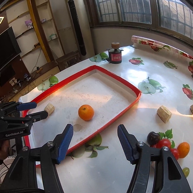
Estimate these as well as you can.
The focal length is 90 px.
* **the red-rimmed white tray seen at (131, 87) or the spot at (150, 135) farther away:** the red-rimmed white tray seen at (131, 87)
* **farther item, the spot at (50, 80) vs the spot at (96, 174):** the spot at (50, 80)
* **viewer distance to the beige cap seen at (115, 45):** 13 in
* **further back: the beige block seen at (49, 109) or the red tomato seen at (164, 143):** the beige block
